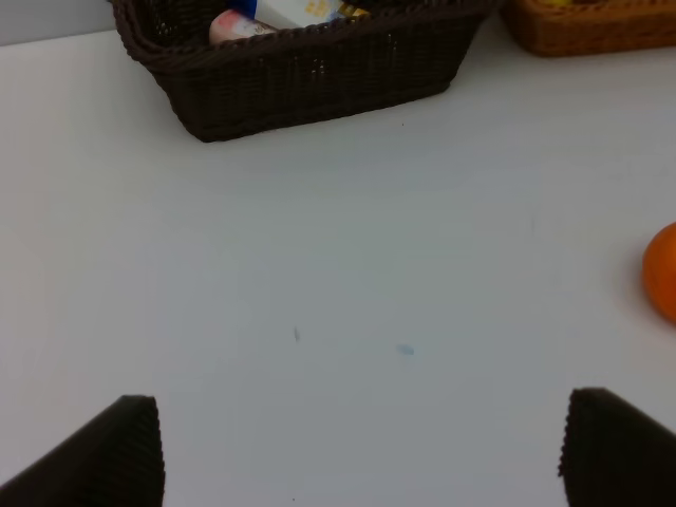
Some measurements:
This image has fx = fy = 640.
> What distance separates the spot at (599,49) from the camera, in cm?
60.1 cm
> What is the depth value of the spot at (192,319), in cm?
43.4 cm
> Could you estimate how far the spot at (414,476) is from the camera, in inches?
14.7 in
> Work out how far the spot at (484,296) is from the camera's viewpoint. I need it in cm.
44.9 cm
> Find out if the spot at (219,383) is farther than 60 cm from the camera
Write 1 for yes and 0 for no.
0
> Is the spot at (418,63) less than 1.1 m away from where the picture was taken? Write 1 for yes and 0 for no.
1
